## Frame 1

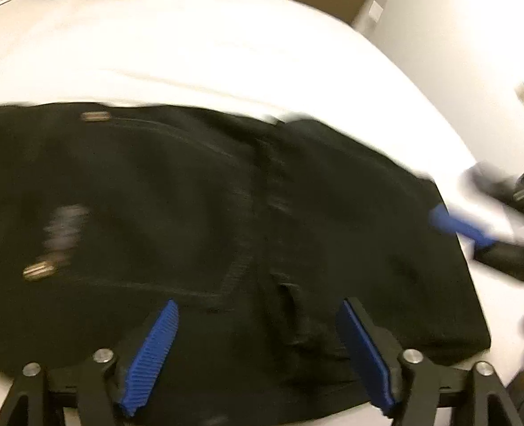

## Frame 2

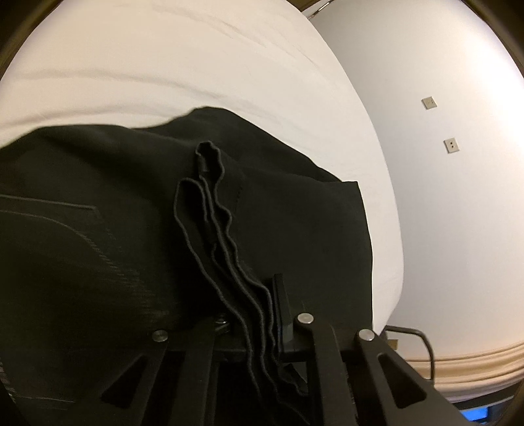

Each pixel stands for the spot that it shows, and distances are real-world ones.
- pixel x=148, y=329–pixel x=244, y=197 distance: 9.6 cm
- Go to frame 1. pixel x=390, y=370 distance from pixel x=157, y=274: 12.3 cm
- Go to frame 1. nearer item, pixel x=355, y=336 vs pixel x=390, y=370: Pixel x=390, y=370
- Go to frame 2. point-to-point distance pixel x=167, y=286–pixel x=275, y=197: 9.4 cm
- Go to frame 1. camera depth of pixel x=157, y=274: 14.2 cm
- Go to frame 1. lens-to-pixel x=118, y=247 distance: 14.3 cm
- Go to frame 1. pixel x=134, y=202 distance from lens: 16.2 cm
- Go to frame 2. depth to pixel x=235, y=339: 7.4 cm
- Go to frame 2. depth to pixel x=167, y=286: 9.1 cm
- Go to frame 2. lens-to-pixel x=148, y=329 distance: 7.9 cm
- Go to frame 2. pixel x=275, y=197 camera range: 14.6 cm
